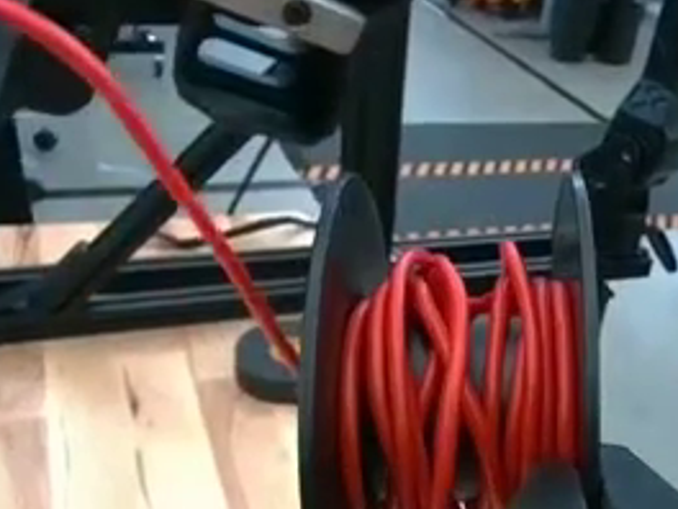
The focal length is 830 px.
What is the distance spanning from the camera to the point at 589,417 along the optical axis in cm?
9.9

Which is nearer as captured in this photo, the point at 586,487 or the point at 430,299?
the point at 586,487

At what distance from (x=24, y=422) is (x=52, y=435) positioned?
0.86 inches

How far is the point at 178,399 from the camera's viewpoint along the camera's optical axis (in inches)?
22.87

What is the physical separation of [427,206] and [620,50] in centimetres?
222.4

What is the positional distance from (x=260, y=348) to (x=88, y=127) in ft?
8.912

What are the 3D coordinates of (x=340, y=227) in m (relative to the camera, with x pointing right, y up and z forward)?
(0.001, 0.004, 0.125)

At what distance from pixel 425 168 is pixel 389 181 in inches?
90.00

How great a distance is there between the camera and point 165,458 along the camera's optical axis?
1.737 ft

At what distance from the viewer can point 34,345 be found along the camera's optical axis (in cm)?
62.9

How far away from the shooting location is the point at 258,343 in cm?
61.0

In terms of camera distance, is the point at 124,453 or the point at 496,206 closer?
the point at 124,453

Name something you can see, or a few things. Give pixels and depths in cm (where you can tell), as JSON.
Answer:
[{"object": "cord", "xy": [453, 397]}, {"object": "black spool", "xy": [322, 464], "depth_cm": 11.3}]

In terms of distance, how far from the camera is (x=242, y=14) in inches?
7.06

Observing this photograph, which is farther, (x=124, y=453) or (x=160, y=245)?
(x=160, y=245)

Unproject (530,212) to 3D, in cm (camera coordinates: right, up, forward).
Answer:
(61.0, 13.7, 262.2)

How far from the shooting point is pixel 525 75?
13.363 feet

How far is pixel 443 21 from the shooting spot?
486.1cm
